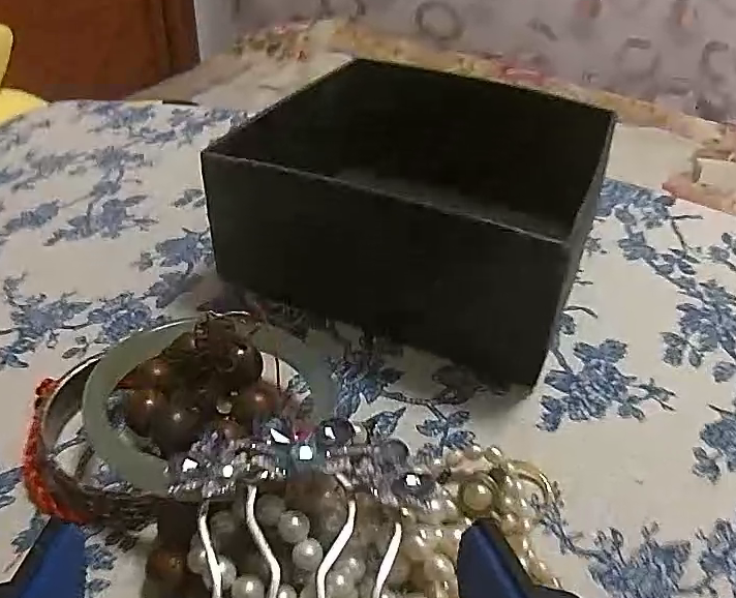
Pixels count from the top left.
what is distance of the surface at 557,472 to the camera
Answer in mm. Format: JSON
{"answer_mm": 179}
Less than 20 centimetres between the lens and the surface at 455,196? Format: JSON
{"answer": false}
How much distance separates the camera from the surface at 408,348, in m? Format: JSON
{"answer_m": 0.219}
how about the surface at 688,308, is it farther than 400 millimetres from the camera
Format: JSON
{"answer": false}
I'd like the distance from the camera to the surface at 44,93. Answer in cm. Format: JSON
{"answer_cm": 98.7}
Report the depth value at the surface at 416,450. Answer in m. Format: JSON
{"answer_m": 0.185}
